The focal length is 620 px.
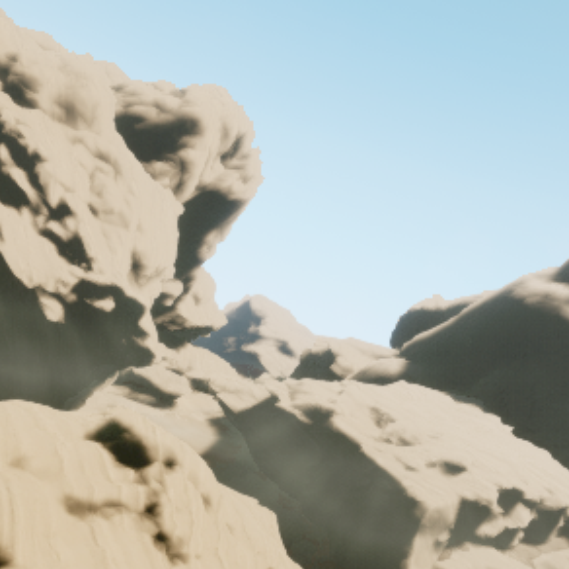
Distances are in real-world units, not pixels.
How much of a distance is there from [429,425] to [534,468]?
396 inches

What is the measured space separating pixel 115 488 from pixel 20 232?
1648 inches

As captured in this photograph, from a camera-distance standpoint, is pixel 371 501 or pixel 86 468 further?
pixel 371 501

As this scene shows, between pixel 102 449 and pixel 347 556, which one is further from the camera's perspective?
pixel 347 556

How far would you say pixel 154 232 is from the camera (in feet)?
238

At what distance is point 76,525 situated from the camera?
21551mm

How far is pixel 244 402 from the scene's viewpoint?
6399cm

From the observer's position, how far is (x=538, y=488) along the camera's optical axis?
54.2m

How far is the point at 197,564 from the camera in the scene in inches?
971

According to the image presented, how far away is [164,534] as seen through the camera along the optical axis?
2369cm

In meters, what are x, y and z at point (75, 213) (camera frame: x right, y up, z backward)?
(-21.08, 6.62, -63.59)

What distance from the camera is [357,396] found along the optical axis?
61646mm

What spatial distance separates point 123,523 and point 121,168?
53.9m

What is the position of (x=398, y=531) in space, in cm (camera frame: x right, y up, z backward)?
(894, -1936, -4678)

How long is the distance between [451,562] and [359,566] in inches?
276

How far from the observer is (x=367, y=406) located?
60.9 metres

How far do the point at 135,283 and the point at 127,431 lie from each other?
45838 mm

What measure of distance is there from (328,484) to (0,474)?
38.3m

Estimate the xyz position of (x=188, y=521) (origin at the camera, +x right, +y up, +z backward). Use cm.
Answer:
(-405, -993, -2450)

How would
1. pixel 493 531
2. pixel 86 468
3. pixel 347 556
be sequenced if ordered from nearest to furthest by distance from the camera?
pixel 86 468
pixel 347 556
pixel 493 531

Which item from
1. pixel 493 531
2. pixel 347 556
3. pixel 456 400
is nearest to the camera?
pixel 347 556

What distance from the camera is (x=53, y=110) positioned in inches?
2852

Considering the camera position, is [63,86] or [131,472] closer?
[131,472]
